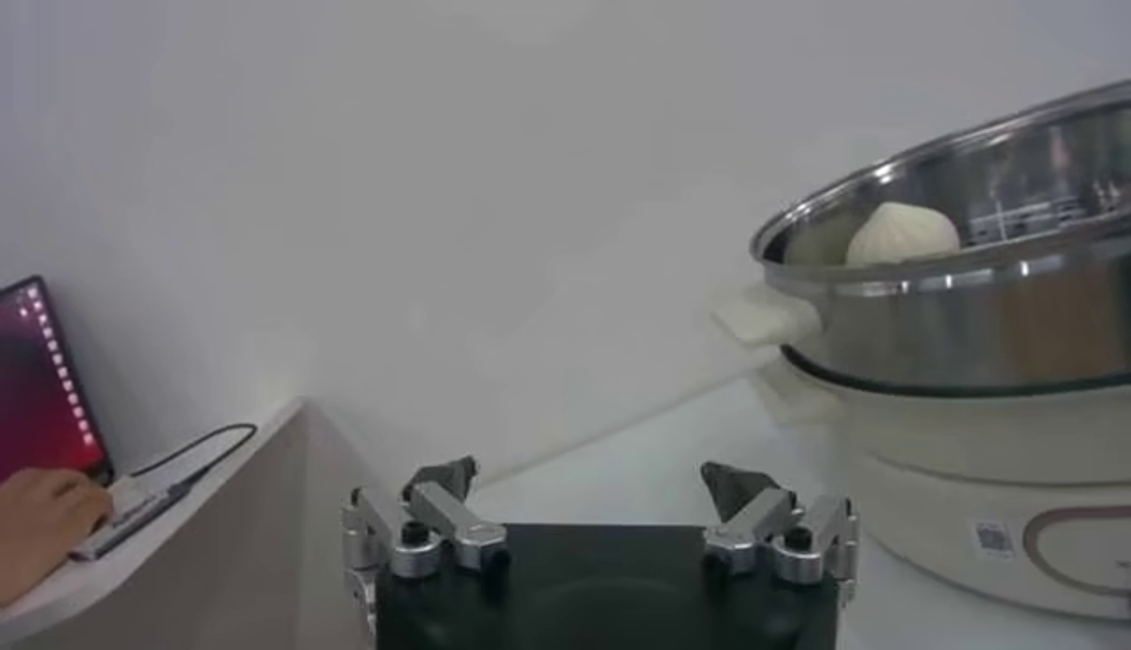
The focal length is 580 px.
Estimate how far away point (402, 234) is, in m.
0.667
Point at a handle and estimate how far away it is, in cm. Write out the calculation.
Pixel: (767, 317)
Opposite edges: (739, 338), (798, 299)
Apparent size = sqrt((798 - 739)^2 + (338 - 299)^2) = 71 px
True size ≈ 4.3 cm
Depth = focal length * true size / apparent size = 580 * 4.3 / 71 = 35.1 cm
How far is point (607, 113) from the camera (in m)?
0.639
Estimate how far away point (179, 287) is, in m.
0.682
